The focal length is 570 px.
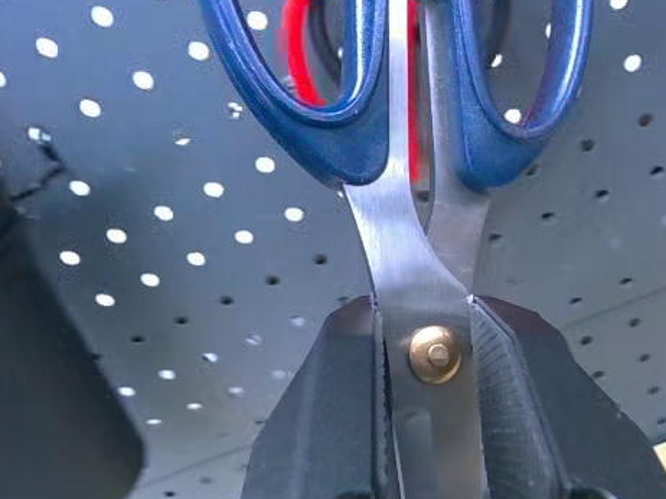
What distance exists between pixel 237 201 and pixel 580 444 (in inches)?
7.02

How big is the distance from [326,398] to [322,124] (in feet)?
0.140

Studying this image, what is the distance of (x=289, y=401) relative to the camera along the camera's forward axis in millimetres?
71

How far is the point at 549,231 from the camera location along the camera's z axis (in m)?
0.236

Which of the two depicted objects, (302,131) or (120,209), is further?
(120,209)

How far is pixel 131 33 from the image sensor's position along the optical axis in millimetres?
196

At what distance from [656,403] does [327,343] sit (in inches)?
10.88

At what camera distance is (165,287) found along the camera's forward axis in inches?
9.60

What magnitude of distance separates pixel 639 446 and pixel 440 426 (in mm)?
42

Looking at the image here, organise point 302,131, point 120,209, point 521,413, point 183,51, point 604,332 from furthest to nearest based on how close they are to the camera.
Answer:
point 604,332, point 120,209, point 183,51, point 302,131, point 521,413

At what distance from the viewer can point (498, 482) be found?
0.076 meters

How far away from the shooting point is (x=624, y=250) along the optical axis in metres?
0.240

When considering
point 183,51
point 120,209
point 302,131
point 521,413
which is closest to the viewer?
point 521,413

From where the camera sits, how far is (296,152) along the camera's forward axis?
3.63 inches

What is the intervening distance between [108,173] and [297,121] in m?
0.152

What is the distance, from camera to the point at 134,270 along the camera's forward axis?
0.240 metres

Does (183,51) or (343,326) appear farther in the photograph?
(183,51)

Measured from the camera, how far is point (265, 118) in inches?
3.48

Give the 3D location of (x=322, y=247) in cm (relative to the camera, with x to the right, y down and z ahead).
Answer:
(-0.4, -0.1, 23.2)

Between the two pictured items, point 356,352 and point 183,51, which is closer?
point 356,352

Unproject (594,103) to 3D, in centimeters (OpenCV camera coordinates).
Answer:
(9.9, -5.6, 20.8)

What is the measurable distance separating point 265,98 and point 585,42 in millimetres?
63

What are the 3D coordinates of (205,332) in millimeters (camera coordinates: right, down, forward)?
(-56, 37, 255)
